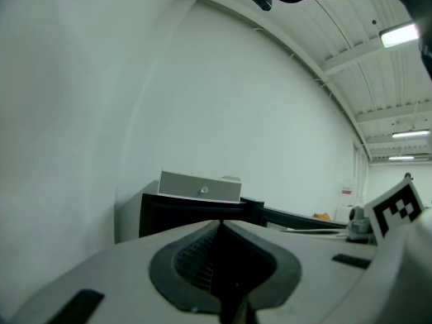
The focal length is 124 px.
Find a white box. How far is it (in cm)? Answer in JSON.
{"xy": [199, 187], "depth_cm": 33.6}
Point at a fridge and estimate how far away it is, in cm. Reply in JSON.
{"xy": [192, 213], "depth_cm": 34.0}
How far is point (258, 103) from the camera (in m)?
0.94
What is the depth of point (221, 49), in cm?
84.7
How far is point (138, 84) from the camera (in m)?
0.57
